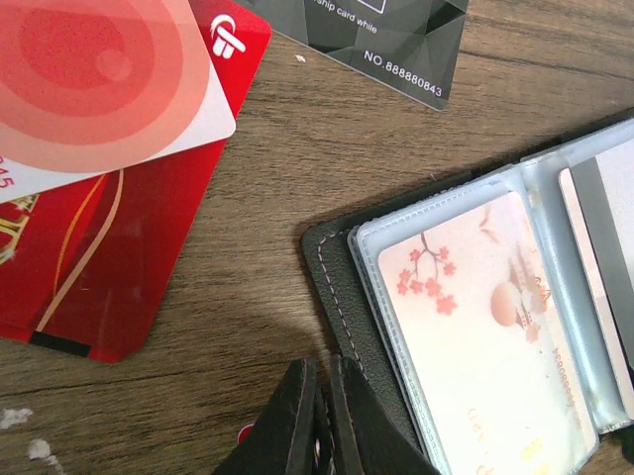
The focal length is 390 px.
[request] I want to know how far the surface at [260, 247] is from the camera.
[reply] 3.8 inches.
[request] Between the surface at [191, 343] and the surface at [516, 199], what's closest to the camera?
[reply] The surface at [191, 343].
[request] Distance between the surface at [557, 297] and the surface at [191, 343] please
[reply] 4.2 inches.
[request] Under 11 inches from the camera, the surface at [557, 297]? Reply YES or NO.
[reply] YES.
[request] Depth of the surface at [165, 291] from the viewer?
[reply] 3.4 inches.
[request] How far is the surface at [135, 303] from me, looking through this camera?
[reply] 3.3 inches.
